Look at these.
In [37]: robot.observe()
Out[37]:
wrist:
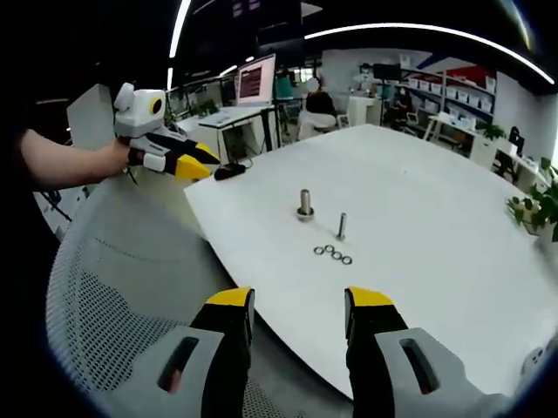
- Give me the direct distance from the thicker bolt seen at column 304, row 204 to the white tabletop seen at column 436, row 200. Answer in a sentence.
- The distance of the thicker bolt seen at column 304, row 204 from the white tabletop seen at column 436, row 200 is about 37.3 cm.
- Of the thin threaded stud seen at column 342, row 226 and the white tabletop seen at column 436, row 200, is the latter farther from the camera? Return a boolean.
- True
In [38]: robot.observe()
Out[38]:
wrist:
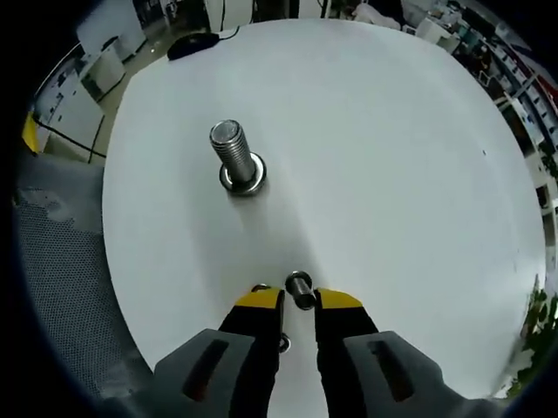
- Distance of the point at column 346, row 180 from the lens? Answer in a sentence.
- From the lens, the point at column 346, row 180 is about 15.6 cm away.
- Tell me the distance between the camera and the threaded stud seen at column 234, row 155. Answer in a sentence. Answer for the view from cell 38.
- The camera is separated from the threaded stud seen at column 234, row 155 by 10.0 cm.
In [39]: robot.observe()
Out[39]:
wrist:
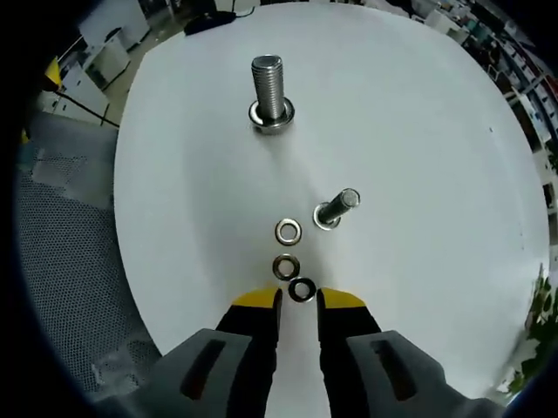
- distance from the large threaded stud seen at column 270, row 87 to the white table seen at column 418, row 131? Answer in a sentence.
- The distance separating the large threaded stud seen at column 270, row 87 and the white table seen at column 418, row 131 is roughly 16.1 cm.
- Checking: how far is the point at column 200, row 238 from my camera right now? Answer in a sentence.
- The picture puts the point at column 200, row 238 at a depth of 12.8 cm.
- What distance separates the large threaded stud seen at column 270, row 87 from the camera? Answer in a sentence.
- Measured from the camera, the large threaded stud seen at column 270, row 87 is 9.9 cm away.
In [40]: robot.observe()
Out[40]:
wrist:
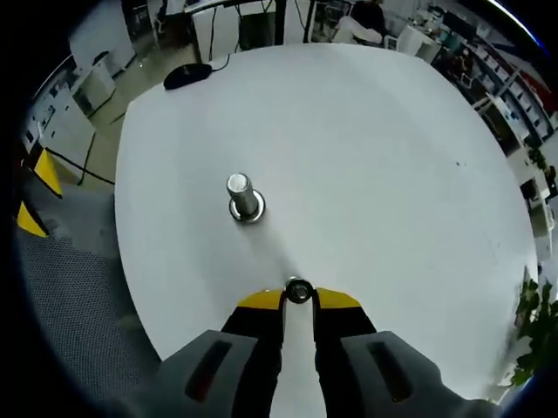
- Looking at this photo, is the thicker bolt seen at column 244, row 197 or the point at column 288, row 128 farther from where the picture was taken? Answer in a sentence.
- When the thicker bolt seen at column 244, row 197 and the point at column 288, row 128 are compared by camera distance, the farther is the point at column 288, row 128.
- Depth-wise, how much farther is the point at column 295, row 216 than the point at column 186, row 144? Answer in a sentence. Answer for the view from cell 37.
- Seen from the camera, the point at column 295, row 216 lies further off than the point at column 186, row 144 by about 16.1 cm.
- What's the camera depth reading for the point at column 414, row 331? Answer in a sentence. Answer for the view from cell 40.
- The range from the camera to the point at column 414, row 331 is 15.6 cm.
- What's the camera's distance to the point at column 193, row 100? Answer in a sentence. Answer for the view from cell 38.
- The point at column 193, row 100 has a depth from the camera of 17.8 cm.
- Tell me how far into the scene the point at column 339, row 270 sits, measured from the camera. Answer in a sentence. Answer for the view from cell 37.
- The scene depth at the point at column 339, row 270 is 28.0 cm.
